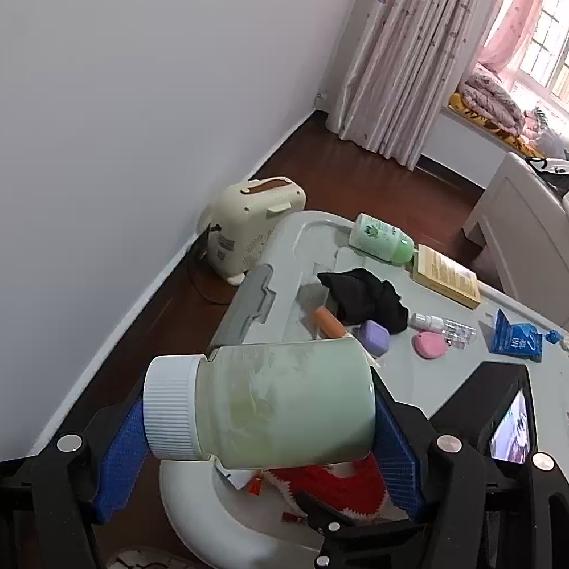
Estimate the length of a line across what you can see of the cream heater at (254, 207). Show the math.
Real span ≈ 27.0 cm
Edges: (208, 263), (282, 176)
Span in the image = √((282 - 208)² + (263 - 176)²) = 114 px
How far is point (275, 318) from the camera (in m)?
0.33
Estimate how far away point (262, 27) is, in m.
0.59
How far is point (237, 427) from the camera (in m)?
0.10
